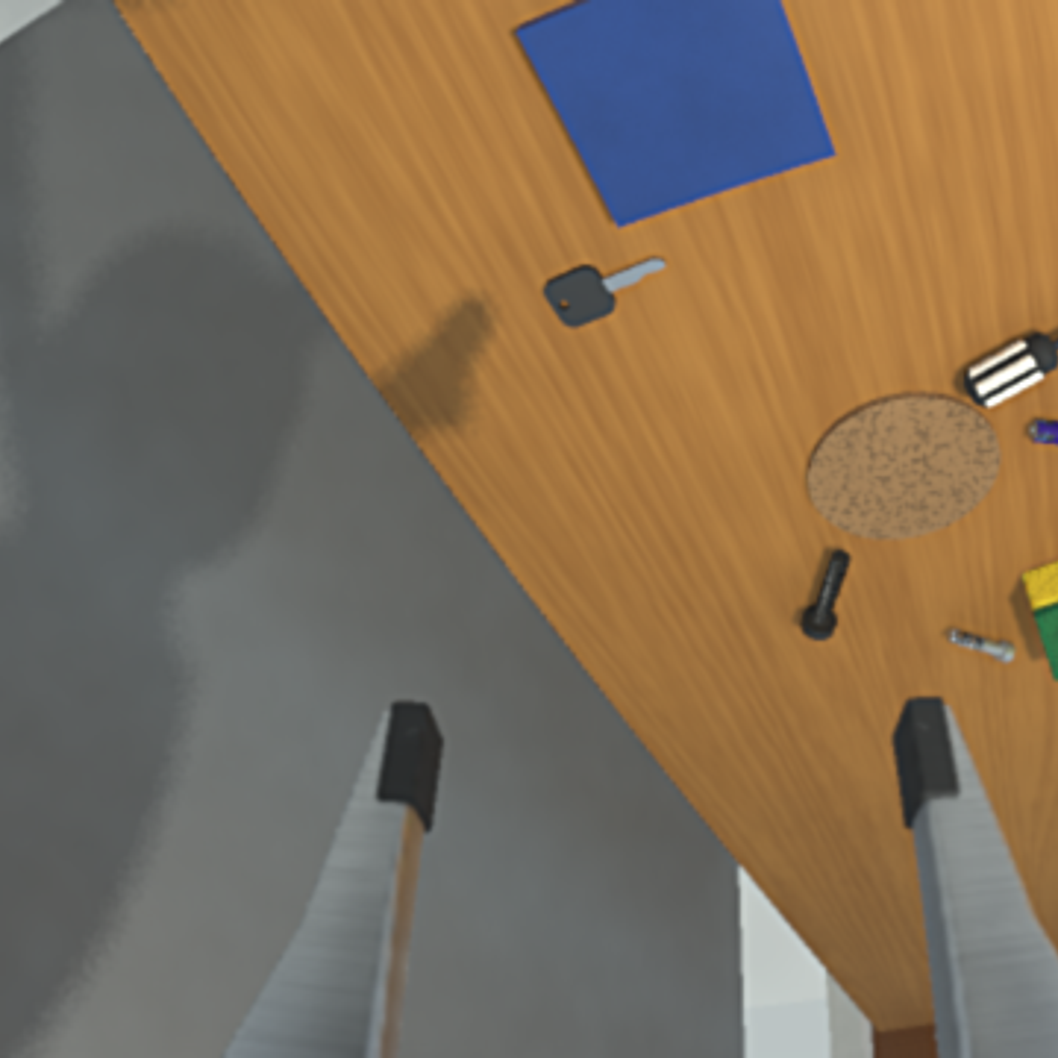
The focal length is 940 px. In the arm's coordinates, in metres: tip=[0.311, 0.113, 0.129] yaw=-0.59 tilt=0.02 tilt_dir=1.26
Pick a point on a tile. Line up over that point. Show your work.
Tile: pixel (677, 95)
Where the gripper would land: (662, 90)
Offset right in the image: about 0.005 m
Offset up in the image: about -0.002 m
Image right, in the arm's axes = (cos(yaw), sin(yaw)) = (cos(-0.59), sin(-0.59)) = (0.831, -0.556)
Image up, in the arm's axes = (-sin(yaw), cos(yaw)) = (0.556, 0.831)
Move = offset right * image right + offset up * image up = 0.005 * (0.831, -0.556) + (-0.002) * (0.556, 0.831) = (0.003, -0.004) m
Goal = tip + move = (0.311, 0.113) + (0.003, -0.004) = (0.314, 0.109) m
Distance to move = sqrt(0.003^2 + (-0.004)^2) = 0.005 m
Lined up before the move (within 0.02 m)? 0.005 < 0.02, so yes
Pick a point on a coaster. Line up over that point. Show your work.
Coaster: pixel (903, 465)
Where the gripper would land: (662, 90)
Offset right in the image: about 0.105 m
Offset up in the image: about -0.173 m
Image right, in the arm's axes = (cos(yaw), sin(yaw)) = (cos(-0.59), sin(-0.59)) = (0.831, -0.556)
Image up, in the arm's axes = (-sin(yaw), cos(yaw)) = (0.556, 0.831)
Move = offset right * image right + offset up * image up = 0.105 * (0.831, -0.556) + (-0.173) * (0.556, 0.831) = (-0.009, -0.202) m
Goal = tip + move = (0.311, 0.113) + (-0.009, -0.202) = (0.302, -0.089) m
Distance to move = sqrt((-0.009)^2 + (-0.202)^2) = 0.202 m
Lined up before the move (within 0.02 m)? 0.202 >= 0.02, so no
